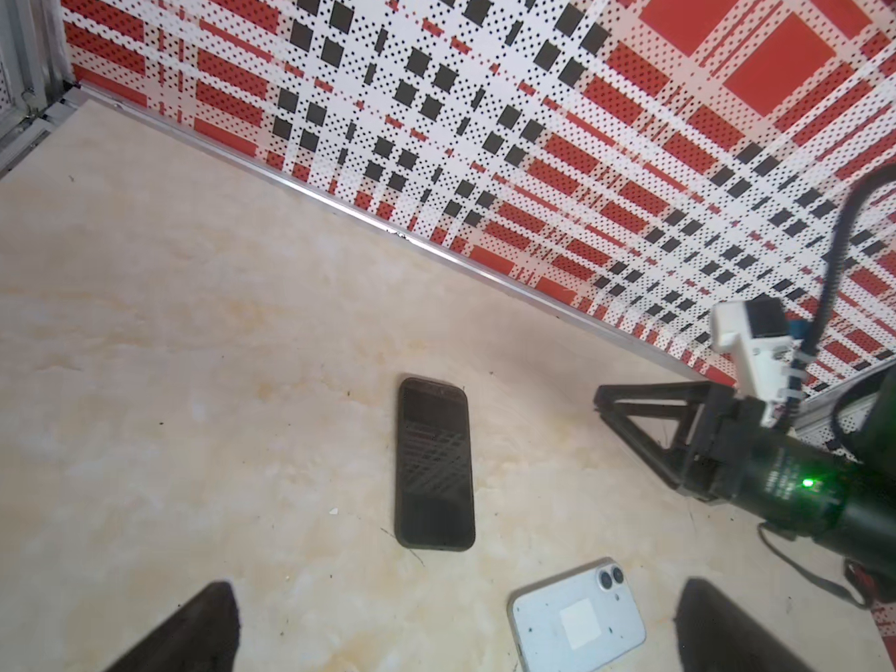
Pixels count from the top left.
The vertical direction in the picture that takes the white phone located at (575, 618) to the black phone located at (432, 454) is up.
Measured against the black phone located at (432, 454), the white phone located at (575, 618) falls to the right in the image.
